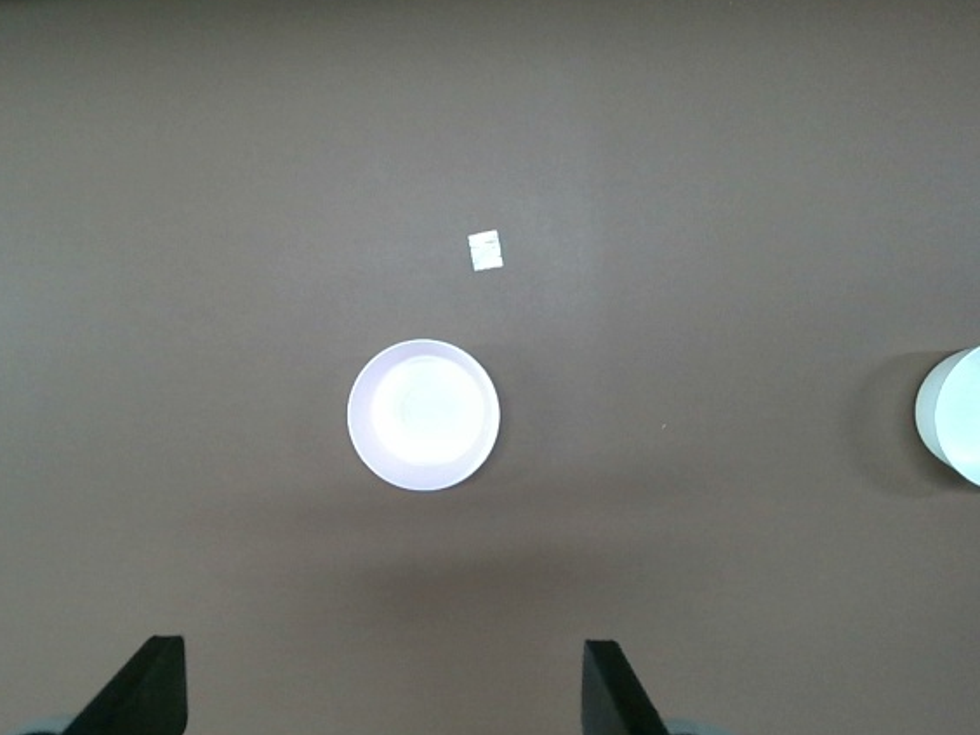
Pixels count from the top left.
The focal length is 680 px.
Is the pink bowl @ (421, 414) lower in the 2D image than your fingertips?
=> No.
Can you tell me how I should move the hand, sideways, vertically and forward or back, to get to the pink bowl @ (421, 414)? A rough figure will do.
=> Shift 0 inches to the right, 1 inch up and 16 inches forward.
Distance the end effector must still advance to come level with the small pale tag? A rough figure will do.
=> Roughly 16 inches.
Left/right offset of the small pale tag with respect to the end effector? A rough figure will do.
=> My estimate is 2 inches to the right.
